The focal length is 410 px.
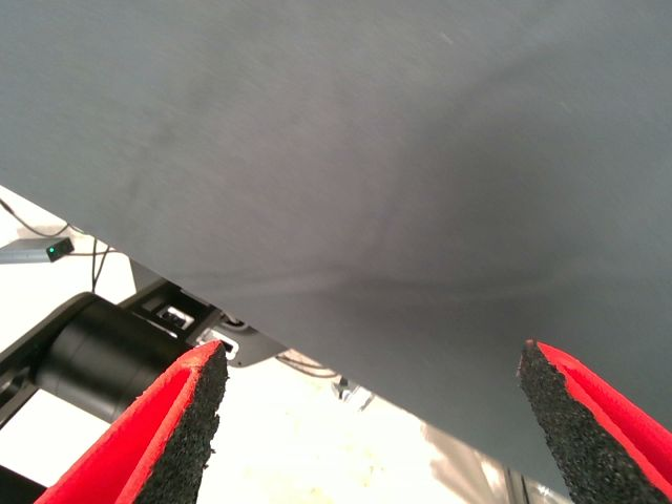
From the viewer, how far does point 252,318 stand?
0.219 meters

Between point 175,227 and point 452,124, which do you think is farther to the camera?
point 175,227

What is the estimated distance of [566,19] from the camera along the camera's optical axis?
5.49 inches

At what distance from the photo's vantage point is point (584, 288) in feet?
0.593

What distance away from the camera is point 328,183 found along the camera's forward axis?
7.07 inches

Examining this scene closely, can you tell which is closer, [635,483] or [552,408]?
[635,483]

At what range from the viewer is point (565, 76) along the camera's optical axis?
0.147 meters

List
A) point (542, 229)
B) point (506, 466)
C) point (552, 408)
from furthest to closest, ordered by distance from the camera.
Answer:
point (506, 466) → point (542, 229) → point (552, 408)

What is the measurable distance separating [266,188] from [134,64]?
0.075 m

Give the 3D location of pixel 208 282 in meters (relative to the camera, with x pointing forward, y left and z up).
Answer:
(0.214, 0.069, -0.012)

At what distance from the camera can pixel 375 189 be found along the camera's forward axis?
0.177 metres

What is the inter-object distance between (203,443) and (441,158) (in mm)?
136

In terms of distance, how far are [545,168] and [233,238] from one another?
143 millimetres

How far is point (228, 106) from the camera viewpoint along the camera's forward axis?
0.172 meters

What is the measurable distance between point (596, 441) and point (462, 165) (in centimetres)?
12.0

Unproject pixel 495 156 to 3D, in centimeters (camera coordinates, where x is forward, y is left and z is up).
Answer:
(16.3, -6.3, 4.1)

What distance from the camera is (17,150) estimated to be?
0.199 metres

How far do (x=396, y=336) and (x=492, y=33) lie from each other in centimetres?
14.0

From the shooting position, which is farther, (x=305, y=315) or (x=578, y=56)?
(x=305, y=315)

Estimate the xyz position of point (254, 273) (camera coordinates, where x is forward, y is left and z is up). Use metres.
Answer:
(0.207, 0.043, -0.007)

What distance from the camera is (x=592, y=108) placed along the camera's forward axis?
150 millimetres

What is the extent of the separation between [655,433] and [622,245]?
0.130 metres

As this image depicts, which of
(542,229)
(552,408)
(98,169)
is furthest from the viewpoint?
(98,169)
